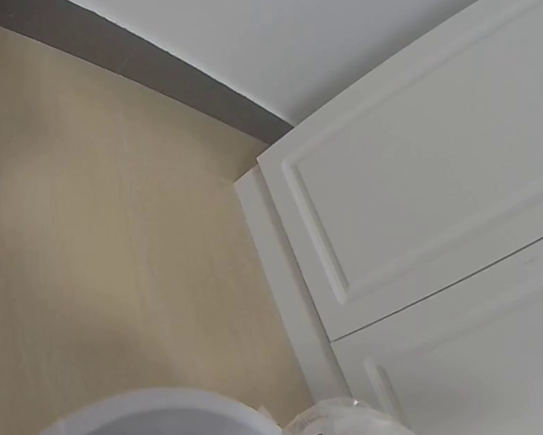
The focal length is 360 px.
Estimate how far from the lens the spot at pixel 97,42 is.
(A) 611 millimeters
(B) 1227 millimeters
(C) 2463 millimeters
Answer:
(A) 611 millimeters
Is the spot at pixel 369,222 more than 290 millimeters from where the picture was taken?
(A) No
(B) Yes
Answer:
(B) Yes
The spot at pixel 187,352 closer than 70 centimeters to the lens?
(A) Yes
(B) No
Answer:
(A) Yes
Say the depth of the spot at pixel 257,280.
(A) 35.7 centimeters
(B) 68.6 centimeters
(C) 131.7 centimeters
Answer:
(B) 68.6 centimeters
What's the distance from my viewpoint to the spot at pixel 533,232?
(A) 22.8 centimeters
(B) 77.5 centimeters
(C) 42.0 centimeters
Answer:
(C) 42.0 centimeters
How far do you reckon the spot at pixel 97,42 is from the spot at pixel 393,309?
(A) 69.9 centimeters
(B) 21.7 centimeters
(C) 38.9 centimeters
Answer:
(A) 69.9 centimeters
